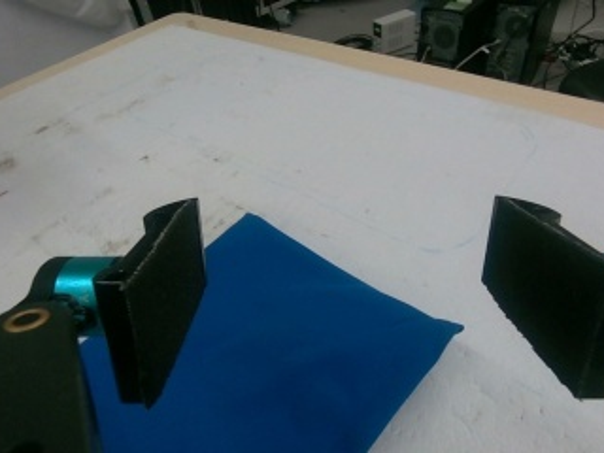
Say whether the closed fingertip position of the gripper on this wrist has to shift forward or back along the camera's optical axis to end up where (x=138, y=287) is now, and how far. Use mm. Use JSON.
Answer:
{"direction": "back", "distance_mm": 39}

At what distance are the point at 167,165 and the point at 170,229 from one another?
0.32 metres

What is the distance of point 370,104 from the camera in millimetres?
414

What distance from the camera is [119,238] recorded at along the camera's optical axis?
1.049 ft

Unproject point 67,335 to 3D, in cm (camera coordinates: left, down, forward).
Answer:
(3.5, 1.6, 6.1)

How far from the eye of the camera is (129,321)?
2.77 inches

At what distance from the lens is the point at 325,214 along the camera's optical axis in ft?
1.02

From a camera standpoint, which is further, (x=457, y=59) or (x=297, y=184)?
(x=457, y=59)

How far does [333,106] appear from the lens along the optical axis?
419 millimetres

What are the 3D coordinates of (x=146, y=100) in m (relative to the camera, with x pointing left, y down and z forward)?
(0.184, -0.149, 0.485)

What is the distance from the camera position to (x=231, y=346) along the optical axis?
0.24m

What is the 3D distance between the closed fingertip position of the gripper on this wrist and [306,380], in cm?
12.9

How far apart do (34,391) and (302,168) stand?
312 mm

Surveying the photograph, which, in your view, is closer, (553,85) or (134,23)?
(553,85)

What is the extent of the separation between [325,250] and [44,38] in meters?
1.91

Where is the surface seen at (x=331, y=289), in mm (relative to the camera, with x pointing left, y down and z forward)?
(-18, 39, 250)

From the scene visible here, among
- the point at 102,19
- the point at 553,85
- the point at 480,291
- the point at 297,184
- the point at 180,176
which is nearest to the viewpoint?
the point at 480,291

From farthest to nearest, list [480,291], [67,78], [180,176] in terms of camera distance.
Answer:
[67,78]
[180,176]
[480,291]

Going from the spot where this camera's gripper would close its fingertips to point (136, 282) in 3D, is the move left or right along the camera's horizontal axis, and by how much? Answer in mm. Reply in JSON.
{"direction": "left", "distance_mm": 38}

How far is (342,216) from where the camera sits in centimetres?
30.7

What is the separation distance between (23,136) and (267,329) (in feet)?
1.31

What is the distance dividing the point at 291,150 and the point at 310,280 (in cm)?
15.7

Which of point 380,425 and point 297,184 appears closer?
point 380,425

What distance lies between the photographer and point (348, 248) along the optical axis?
0.28 metres

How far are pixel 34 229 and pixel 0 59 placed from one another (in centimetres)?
171.0

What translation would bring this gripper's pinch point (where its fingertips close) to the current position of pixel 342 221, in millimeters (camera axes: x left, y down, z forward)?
(-21, -10, 190)

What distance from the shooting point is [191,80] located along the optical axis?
0.51 meters
